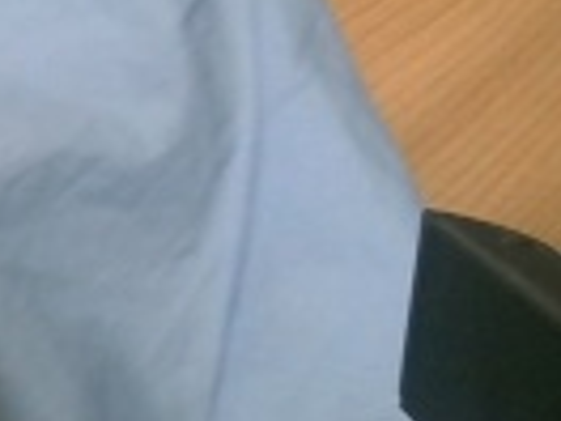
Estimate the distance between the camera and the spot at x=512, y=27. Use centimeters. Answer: The depth is 35.2 centimetres.
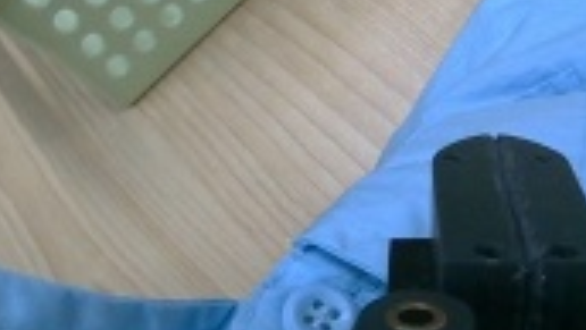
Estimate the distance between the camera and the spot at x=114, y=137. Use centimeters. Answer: The depth is 33.3 centimetres.
